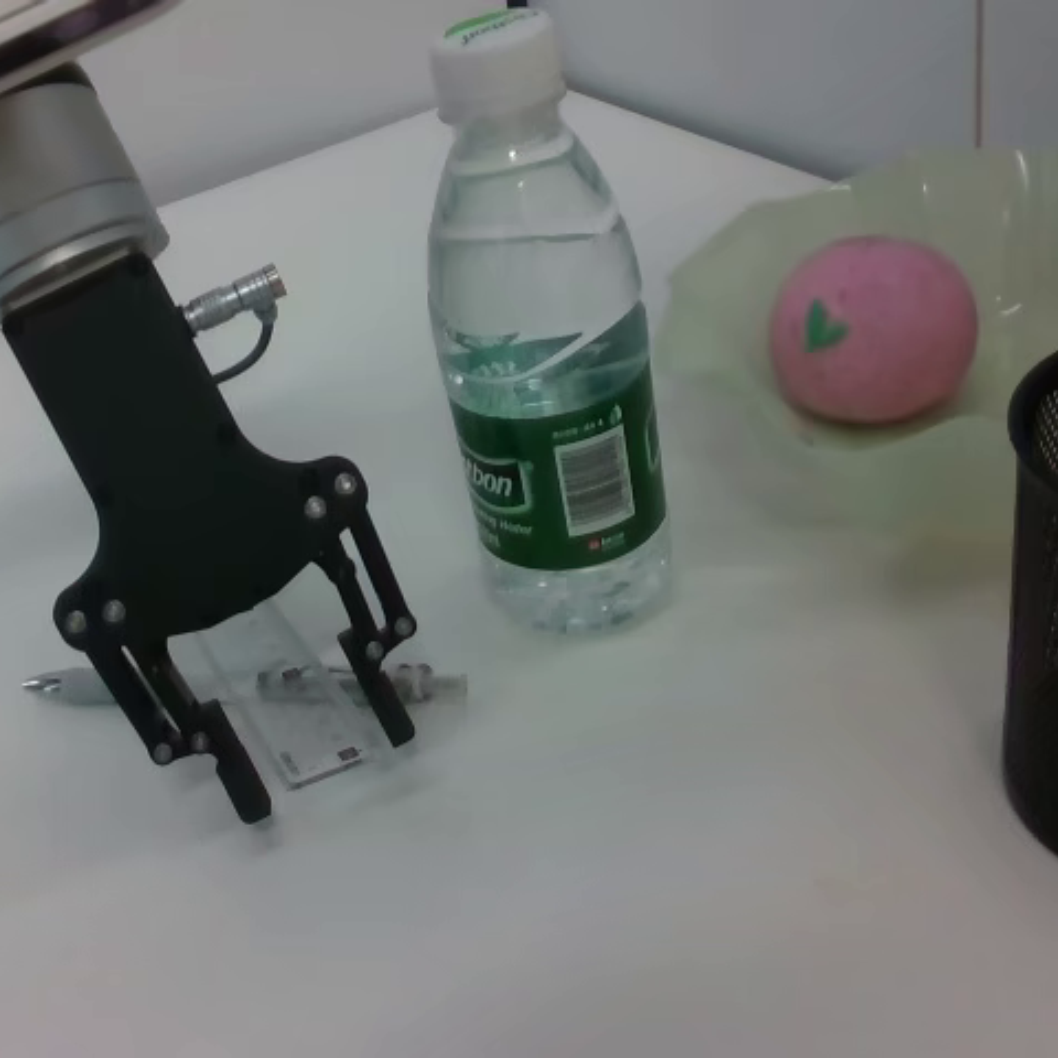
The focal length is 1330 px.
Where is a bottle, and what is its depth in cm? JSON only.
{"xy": [534, 274], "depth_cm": 35.0}
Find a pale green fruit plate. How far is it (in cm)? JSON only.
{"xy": [1010, 214], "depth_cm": 50.0}
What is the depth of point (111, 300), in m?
0.308
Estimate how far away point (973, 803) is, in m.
0.334
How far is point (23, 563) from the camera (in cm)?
52.3
